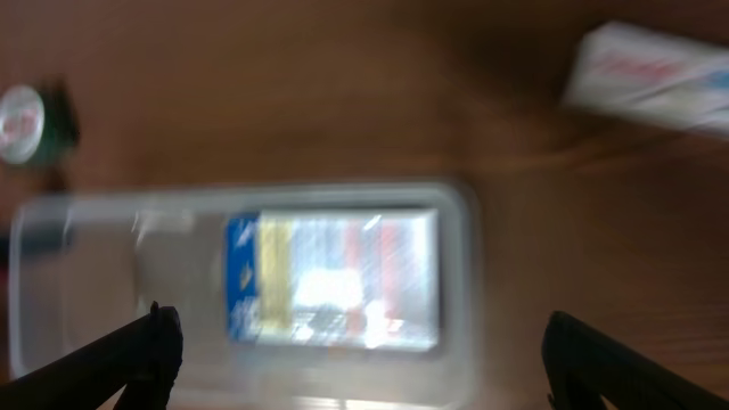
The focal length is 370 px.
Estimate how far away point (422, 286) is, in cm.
30.8
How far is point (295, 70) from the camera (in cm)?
33.7
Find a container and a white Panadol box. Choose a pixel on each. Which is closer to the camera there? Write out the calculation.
Container: at (466, 268), depth ≈ 30.3 cm
White Panadol box: at (655, 74), depth ≈ 25.5 cm
Compare the depths: 25.5 < 30.3
Answer: white Panadol box
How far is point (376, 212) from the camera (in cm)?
31.6
